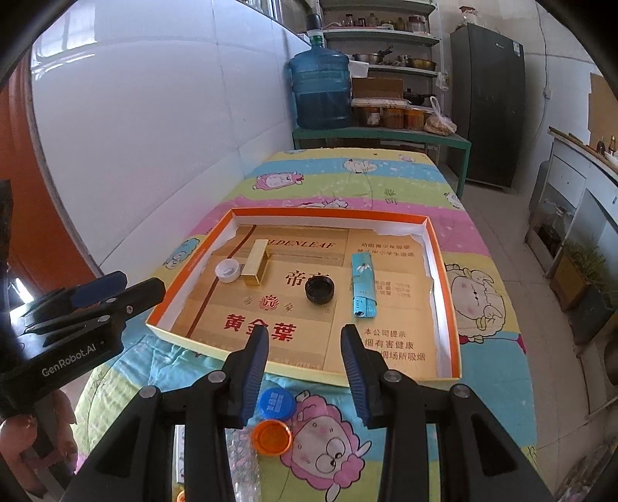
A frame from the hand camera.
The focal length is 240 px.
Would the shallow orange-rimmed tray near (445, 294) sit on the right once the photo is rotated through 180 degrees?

no

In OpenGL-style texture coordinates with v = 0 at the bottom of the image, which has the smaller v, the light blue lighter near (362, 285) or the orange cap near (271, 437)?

the orange cap

